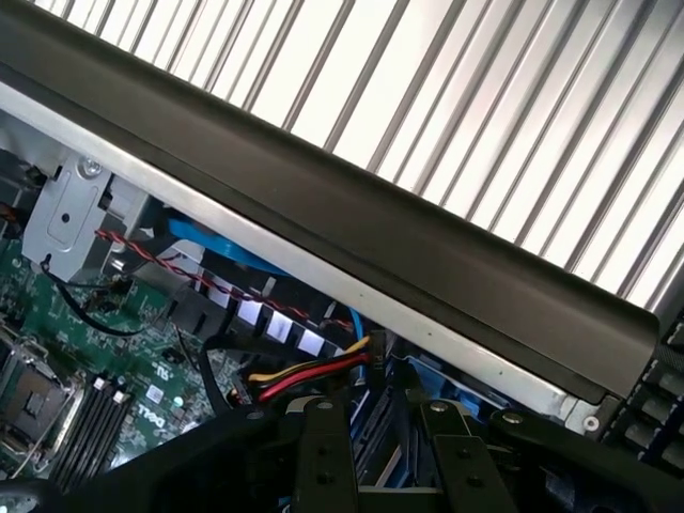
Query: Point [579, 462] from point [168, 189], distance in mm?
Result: 165
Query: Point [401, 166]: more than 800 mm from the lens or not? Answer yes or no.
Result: No.
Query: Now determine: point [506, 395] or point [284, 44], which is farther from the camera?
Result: point [284, 44]
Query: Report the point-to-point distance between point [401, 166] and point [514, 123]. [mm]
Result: 89
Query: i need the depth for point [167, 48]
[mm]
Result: 359
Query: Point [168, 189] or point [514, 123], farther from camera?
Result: point [514, 123]
